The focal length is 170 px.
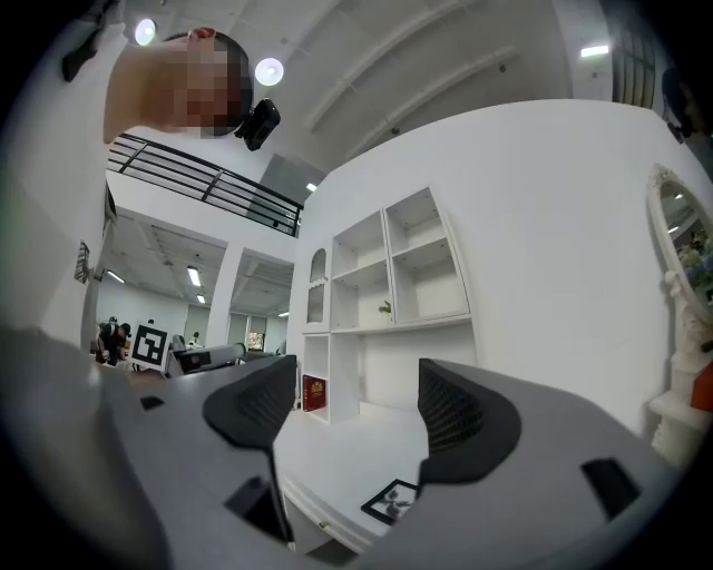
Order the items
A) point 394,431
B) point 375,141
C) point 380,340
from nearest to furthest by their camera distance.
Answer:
1. point 394,431
2. point 380,340
3. point 375,141

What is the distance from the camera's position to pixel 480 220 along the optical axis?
0.710 metres

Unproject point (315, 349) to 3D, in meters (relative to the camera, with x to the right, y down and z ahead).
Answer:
(-0.274, 0.473, 1.067)

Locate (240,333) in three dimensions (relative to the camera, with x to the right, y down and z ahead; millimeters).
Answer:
(-4717, 2214, 5850)

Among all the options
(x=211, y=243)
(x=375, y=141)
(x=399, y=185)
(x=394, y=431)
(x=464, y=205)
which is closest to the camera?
(x=394, y=431)

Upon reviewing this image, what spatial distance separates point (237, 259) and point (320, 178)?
2.988 meters

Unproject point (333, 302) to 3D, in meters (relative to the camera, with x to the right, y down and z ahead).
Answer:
(-0.134, 0.136, 0.970)

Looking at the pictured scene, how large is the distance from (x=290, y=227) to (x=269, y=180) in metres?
2.048

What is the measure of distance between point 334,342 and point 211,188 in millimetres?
2911

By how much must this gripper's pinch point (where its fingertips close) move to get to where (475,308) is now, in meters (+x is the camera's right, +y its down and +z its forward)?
(0.533, 0.080, 0.544)

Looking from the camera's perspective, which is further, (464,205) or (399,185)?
(399,185)

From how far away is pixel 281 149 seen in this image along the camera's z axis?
3.013 meters

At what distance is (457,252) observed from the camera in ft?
1.854

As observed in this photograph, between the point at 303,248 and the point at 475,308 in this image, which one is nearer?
the point at 475,308

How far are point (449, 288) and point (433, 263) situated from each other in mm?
151

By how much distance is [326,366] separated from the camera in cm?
107.1

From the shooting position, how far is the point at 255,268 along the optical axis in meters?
2.695

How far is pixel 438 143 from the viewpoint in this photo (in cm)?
101.0

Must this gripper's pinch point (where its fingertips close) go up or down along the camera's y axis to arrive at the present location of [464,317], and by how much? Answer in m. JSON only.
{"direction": "down", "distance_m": 0.076}

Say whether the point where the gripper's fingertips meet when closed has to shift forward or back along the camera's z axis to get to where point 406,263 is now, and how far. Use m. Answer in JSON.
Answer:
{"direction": "forward", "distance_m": 0.711}

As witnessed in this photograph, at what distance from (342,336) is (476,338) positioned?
0.691 meters

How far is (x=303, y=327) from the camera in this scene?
1072mm

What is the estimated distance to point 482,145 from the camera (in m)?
0.742

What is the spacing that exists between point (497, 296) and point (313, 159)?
4.379m

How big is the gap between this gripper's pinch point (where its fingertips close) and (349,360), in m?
0.933

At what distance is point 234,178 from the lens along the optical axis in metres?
2.241

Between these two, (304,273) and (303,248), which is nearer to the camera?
(304,273)
